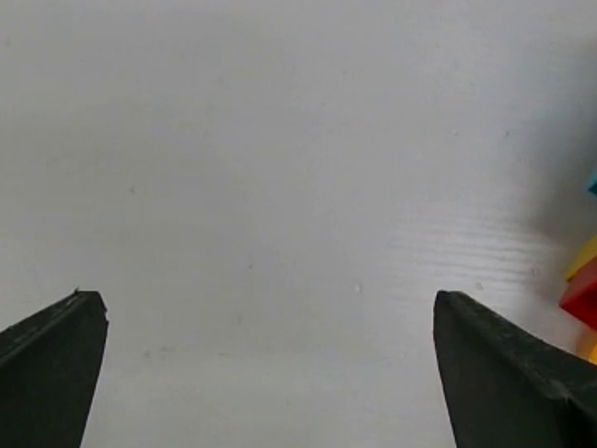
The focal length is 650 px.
Camera-to-spot at pixel <305, 47> range? -> Approx. 29.9 cm
Estimate how far from the lens the spot at pixel <131, 60> is. -> Approx. 30.1 cm
Does the spot at pixel <245, 192> fall at a range of less than 15 cm from the camera? (Y/N) -> N
